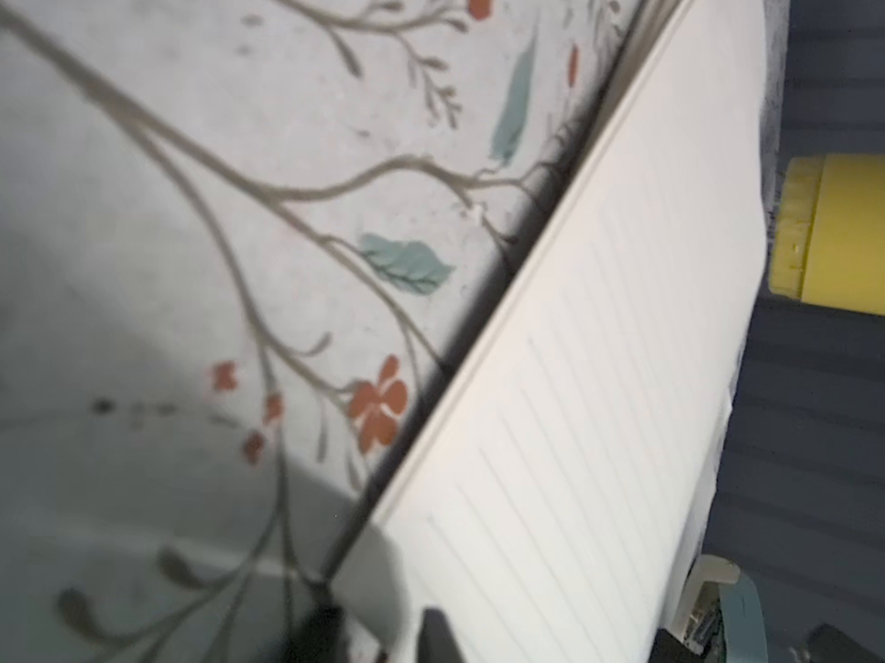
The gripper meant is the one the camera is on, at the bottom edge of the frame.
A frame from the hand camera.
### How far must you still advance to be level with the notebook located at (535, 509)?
3.6 centimeters or so.

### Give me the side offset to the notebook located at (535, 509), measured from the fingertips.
My estimate is 3.3 centimeters to the right.

